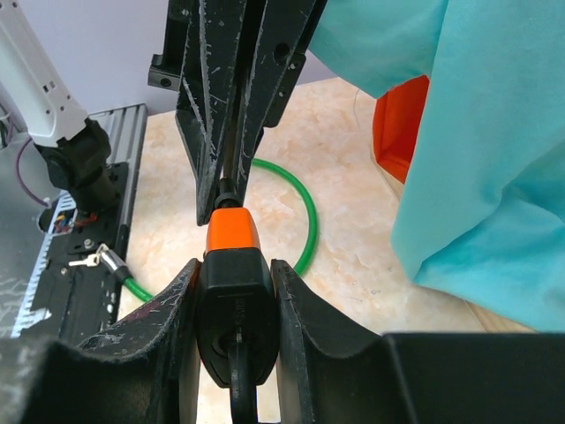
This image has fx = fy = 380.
between pixel (310,368) and pixel (464,284) which is further from camera
Tell me briefly. Answer: Pixel (464,284) lies farther out.
How far is pixel (286,59) from where the picture was taken? Tell me briefly. Answer: It's about 16.9 centimetres away.
Estimate the depth separation of pixel (71,233) relative to pixel (281,264). Tell me briefly. Answer: I'd say 41.3 centimetres.
